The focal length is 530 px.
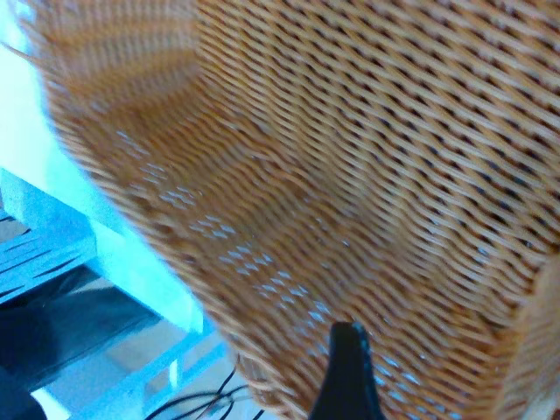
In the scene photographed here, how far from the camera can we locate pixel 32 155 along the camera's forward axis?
599mm

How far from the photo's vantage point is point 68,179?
0.573m

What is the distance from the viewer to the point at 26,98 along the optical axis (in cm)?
56.5

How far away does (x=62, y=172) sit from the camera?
0.574m

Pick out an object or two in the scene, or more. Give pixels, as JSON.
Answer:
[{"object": "brown weave", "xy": [332, 175]}]

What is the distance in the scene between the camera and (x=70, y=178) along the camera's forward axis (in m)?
0.569
